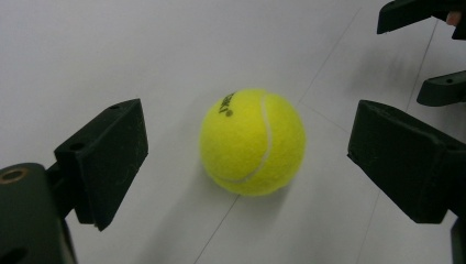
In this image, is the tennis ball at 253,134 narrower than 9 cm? yes
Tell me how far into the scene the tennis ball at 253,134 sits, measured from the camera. 4.8 in
